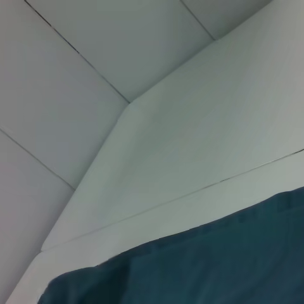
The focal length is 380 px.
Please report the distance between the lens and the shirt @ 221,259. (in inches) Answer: 16 in.
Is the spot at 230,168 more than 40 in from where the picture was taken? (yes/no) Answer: No.
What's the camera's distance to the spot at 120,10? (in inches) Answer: 41 in.
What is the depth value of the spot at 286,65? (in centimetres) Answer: 62 cm.
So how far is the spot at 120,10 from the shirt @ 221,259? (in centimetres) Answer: 82 cm.
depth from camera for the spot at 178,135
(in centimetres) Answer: 76 cm.
